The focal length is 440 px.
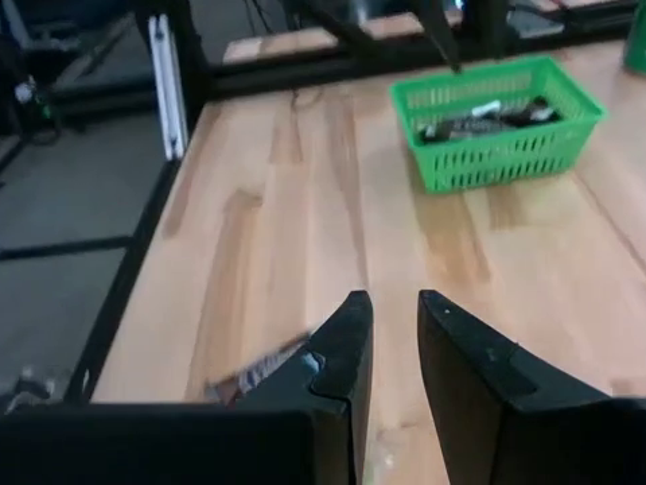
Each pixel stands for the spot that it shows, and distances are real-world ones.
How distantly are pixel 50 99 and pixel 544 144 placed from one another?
60.0 cm

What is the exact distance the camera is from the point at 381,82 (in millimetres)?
519

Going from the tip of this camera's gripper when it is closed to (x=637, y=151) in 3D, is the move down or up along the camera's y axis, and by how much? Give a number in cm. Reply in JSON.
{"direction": "up", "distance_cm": 9.6}

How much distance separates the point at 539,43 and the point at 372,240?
35.1 cm

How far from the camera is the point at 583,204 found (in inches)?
12.85

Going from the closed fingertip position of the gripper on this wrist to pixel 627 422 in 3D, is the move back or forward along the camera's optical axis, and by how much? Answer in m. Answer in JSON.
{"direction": "back", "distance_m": 0.072}

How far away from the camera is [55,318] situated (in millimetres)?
1481

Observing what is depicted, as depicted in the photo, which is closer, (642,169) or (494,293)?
(494,293)

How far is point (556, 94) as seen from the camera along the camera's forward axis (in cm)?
36.6

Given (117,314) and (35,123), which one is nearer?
(117,314)

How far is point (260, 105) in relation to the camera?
53.4 centimetres

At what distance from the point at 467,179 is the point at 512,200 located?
3.9 cm

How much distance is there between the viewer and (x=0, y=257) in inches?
69.66

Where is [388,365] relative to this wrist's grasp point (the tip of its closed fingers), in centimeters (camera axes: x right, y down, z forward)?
(2.1, 5.8, 16.1)

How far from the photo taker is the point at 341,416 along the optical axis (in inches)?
2.04

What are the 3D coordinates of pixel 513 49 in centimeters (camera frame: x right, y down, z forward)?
(22.6, -23.0, 49.9)

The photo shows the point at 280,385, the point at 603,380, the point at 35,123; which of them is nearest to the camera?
the point at 280,385

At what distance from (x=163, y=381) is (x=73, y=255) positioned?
1617 mm

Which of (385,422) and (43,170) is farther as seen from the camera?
(43,170)

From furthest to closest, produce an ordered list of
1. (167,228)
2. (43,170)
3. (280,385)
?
1. (43,170)
2. (167,228)
3. (280,385)

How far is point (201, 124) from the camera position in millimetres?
527

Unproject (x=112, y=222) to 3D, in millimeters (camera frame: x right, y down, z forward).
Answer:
(-818, -77, 1788)

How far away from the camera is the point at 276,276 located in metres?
0.338

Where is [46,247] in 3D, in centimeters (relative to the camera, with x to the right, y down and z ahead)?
(-104.8, 1.8, 175.8)

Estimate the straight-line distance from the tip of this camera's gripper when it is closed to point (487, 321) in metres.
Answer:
0.192

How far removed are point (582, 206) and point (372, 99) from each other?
26.4cm

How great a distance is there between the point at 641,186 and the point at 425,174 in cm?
17.2
